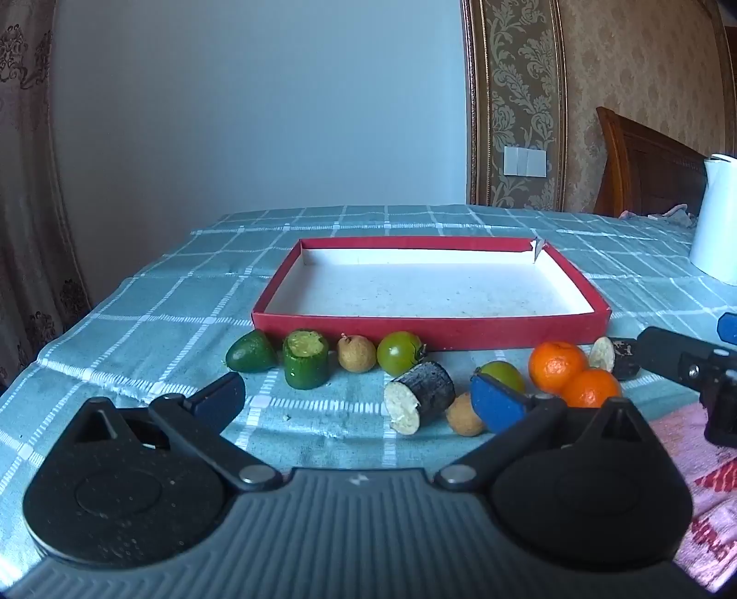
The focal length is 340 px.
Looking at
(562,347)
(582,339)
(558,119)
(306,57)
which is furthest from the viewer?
(558,119)

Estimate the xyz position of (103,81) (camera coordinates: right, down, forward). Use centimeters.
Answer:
(-72.8, -60.3, 63.4)

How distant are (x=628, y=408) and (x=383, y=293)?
11.45 inches

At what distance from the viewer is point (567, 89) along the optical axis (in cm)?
84.4

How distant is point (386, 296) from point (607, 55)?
1465 mm

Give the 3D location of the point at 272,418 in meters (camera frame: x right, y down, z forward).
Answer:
(-0.056, 0.083, 0.209)

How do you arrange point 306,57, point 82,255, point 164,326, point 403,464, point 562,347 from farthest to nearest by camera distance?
point 82,255, point 306,57, point 164,326, point 562,347, point 403,464

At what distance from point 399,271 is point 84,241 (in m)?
0.981

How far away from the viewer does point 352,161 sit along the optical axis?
89.9 centimetres

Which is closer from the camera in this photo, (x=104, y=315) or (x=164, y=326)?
(x=164, y=326)

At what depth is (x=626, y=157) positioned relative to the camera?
0.925m

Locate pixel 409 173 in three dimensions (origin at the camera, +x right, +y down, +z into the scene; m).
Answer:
(0.146, -0.339, 0.935)

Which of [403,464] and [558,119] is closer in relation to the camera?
[403,464]

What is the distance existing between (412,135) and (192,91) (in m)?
0.626

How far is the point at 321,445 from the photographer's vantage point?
189 mm

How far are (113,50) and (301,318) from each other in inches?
40.58

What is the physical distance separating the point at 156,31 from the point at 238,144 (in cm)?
45.9

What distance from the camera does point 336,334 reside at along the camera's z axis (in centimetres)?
26.0

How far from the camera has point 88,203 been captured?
2.505 feet

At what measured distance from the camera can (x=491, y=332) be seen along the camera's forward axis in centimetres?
25.4

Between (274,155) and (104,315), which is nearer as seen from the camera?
(104,315)

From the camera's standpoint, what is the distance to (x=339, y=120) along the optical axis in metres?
0.847

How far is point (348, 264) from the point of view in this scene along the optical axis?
428 mm
